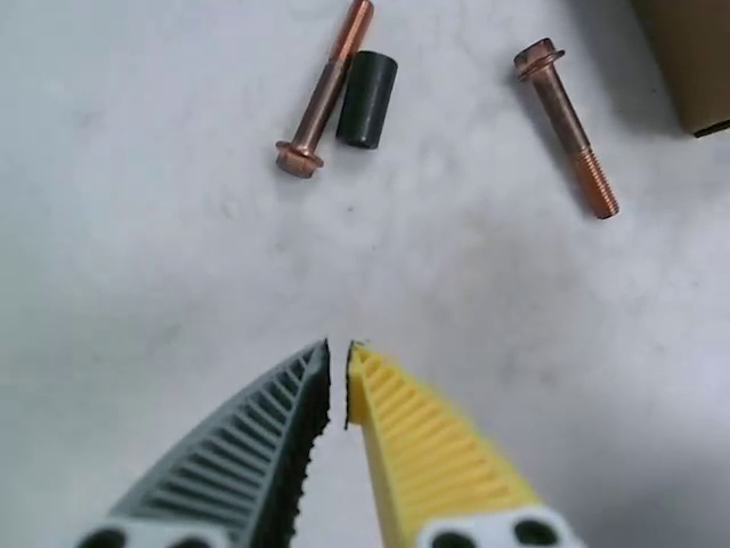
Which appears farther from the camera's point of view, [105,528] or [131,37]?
[131,37]

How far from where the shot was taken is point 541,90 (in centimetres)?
20.9

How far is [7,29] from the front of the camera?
231mm

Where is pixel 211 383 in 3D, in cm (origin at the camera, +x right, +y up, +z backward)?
(-6.9, -4.9, -23.0)

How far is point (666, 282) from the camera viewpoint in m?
0.22

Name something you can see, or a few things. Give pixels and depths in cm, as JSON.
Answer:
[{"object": "table", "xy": [138, 227], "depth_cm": 22.9}, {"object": "bolts", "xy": [568, 126], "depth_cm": 20.7}]

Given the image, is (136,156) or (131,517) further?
(136,156)

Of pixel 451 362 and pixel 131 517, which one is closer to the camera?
pixel 131 517

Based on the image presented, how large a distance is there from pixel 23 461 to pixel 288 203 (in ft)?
0.56

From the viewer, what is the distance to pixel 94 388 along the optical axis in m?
0.23

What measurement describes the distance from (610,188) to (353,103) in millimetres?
114

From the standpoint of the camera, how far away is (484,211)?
0.725ft

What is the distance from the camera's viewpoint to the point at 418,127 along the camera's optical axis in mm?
222

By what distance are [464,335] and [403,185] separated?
0.07 m

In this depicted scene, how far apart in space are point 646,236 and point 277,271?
158 mm

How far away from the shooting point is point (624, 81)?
8.52 inches

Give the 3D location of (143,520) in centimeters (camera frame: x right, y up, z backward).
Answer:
(-3.2, -3.6, -7.5)

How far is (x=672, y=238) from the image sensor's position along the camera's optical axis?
21.7 cm
